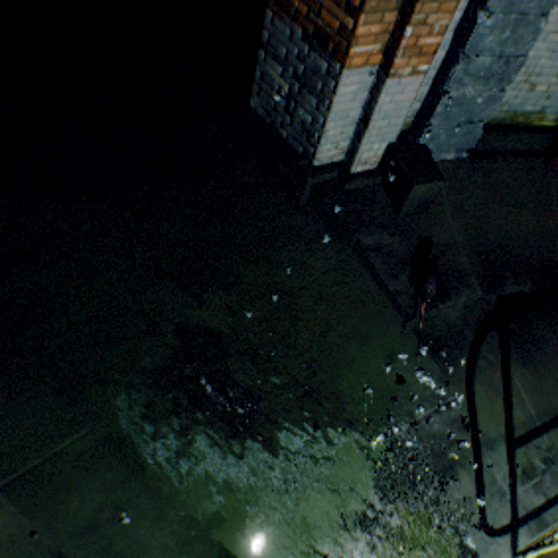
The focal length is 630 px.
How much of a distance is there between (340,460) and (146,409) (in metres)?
1.46

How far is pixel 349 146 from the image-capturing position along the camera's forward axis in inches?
215

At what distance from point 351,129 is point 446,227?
1.29 meters

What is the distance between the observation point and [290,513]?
4619 millimetres

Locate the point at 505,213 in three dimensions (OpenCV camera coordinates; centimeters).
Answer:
(225, -64, 590)

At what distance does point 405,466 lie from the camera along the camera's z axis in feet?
16.2

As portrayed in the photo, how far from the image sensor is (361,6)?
4.20 metres

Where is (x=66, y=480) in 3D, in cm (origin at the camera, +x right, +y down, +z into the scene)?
(-129, 128, 440)

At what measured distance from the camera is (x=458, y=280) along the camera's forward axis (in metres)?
5.50

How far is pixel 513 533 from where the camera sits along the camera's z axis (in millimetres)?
4535

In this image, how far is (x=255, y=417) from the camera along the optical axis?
16.2ft

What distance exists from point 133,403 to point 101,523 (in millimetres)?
868

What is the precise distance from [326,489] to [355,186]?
256cm

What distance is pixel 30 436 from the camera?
4521 millimetres

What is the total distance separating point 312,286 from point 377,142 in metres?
1.35

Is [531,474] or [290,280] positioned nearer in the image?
[531,474]

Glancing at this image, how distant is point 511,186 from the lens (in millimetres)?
5958

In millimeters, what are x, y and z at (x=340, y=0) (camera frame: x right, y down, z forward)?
(450, -1896, 4320)

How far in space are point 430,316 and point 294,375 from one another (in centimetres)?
129
